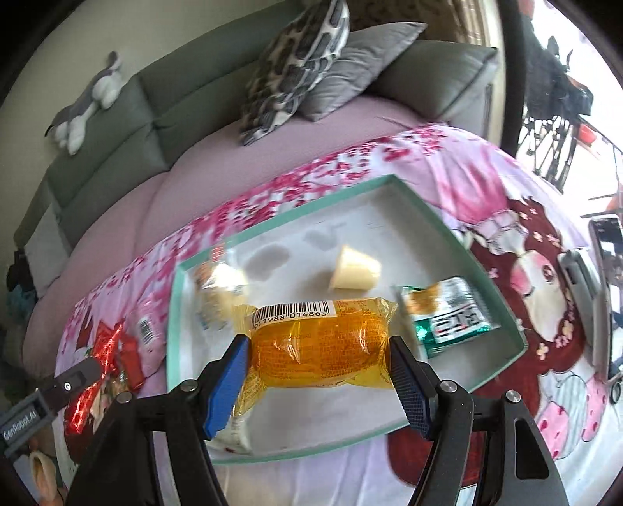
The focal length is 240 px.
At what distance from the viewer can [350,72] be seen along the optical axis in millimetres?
388

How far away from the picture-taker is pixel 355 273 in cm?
19.4

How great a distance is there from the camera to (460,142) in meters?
0.304

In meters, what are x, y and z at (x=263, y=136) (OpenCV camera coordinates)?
(-0.115, -0.305, 0.456)

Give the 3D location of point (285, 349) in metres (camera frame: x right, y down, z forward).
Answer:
(-0.015, 0.036, 0.110)

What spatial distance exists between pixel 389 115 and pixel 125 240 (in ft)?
2.407

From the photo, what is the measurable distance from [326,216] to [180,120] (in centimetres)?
85.5

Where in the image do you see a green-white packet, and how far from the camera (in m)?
(448, 311), 0.152 m

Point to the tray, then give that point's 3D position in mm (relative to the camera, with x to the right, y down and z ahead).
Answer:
[428, 210], at (113, -64, 215)

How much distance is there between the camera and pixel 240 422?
0.514ft

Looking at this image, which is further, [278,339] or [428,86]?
[428,86]

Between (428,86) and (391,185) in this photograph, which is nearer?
(391,185)

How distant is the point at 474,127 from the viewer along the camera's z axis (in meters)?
0.419

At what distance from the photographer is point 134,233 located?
0.523 m

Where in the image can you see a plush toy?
[90, 105]

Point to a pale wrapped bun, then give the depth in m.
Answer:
(220, 292), 0.205 m

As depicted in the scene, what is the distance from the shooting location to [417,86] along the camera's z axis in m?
0.371

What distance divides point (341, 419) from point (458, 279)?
14.1cm

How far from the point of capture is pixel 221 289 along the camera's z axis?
0.205 m

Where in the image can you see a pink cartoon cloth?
(526, 253)

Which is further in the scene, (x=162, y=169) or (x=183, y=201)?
(x=162, y=169)

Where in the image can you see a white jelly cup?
(354,273)

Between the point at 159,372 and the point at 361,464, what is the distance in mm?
241
